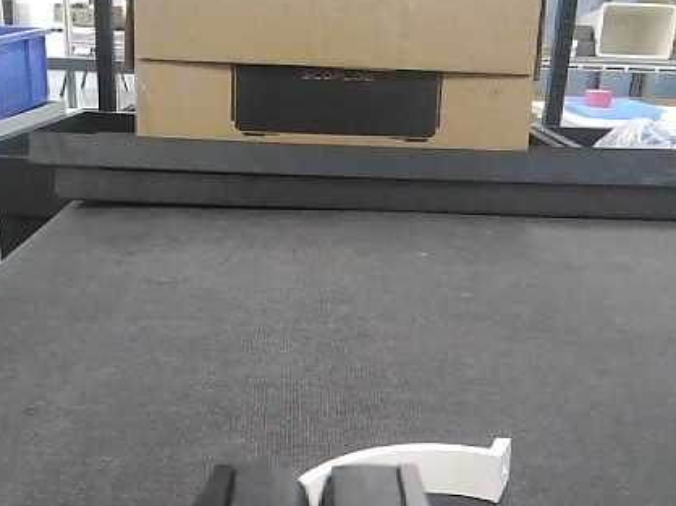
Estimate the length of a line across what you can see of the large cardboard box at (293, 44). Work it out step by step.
Actual span: about 45.5 cm
Endpoints: (132, 37), (536, 55)
Span in pixels = sqrt((536 - 132)^2 + (55 - 37)^2) = 404 px
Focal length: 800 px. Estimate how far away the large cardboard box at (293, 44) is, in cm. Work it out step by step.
Distance from the camera = focal length * actual span / span in pixels = 800 * 45.5 / 404 = 90.1 cm
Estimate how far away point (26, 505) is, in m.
0.383
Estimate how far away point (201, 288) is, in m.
0.678
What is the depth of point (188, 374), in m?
0.521
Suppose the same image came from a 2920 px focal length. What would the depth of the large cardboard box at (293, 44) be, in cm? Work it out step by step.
Distance from the camera = focal length * actual span / span in pixels = 2920 * 45.5 / 404 = 328.9 cm
